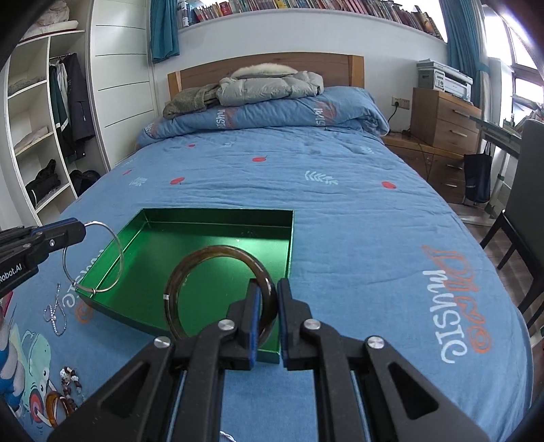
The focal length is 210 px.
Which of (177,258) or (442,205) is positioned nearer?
(177,258)

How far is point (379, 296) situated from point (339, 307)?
55mm

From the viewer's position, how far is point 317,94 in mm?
990

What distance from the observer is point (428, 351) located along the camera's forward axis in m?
0.147

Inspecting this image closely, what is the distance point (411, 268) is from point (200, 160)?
679 millimetres

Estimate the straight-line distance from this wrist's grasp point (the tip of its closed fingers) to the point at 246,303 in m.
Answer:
0.039

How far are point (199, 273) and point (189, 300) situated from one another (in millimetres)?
44

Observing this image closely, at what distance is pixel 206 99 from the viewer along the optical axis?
39.84 inches

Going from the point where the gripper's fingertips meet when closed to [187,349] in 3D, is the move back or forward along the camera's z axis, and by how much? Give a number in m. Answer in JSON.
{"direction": "back", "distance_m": 0.065}

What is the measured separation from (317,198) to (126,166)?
88.5 cm

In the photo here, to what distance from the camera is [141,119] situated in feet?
4.435

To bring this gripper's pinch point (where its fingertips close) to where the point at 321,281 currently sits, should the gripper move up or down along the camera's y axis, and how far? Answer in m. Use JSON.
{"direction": "down", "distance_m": 0.029}

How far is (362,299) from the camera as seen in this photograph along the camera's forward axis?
22.1 cm

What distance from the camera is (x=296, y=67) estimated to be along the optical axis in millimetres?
1157

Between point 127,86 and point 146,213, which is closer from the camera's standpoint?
point 146,213

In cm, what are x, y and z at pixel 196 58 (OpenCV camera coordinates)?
(-59.8, -138.7, 119.8)

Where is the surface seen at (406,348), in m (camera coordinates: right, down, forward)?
(0.147, 0.128, 0.159)

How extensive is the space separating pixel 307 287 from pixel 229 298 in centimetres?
9.5

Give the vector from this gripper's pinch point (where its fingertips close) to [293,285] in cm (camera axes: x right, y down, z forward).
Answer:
(2.9, 3.3, 11.9)

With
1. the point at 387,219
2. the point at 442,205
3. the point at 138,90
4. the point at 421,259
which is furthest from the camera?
the point at 138,90

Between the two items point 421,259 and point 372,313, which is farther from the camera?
point 421,259

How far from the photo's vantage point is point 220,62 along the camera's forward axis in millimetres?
1193

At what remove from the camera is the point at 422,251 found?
0.269 metres

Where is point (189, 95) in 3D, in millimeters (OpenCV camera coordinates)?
(-491, -817, 1019)

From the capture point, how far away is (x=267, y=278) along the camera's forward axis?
11.9 centimetres

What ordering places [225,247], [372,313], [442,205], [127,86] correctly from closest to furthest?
[225,247], [372,313], [442,205], [127,86]

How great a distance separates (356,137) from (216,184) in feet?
2.433
